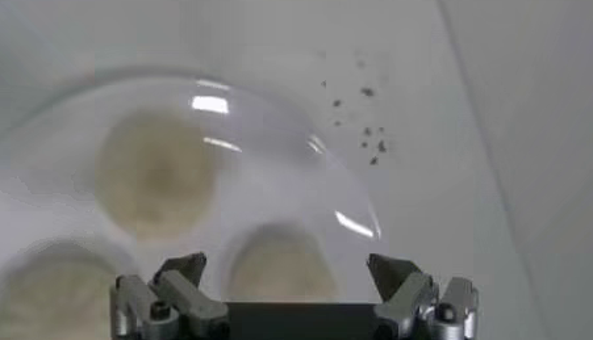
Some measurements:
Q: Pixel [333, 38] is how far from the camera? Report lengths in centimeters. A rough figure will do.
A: about 43 cm
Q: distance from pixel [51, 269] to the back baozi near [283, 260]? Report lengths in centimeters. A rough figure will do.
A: about 16 cm
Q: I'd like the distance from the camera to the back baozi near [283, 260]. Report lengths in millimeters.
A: about 337 mm
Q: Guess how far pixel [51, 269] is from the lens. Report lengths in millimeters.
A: about 255 mm
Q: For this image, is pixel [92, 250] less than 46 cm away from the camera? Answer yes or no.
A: yes
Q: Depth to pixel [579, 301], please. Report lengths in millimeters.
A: about 441 mm
